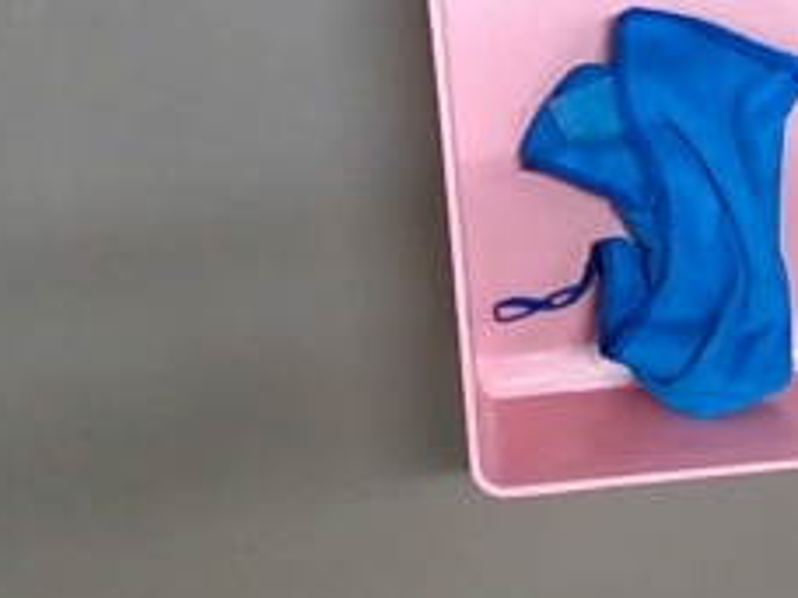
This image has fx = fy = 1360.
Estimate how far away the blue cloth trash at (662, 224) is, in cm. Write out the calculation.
Real span ≈ 16.6 cm
Opposite edges: (639, 379), (693, 19)
Span in pixels = √((693 − 639)² + (379 − 19)²) = 364 px
Depth = focal length × real span ÷ span in pixels = 1360 × 16.6 ÷ 364 = 62.0 cm
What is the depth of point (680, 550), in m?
0.67
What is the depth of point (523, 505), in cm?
66.8
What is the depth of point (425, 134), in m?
0.64
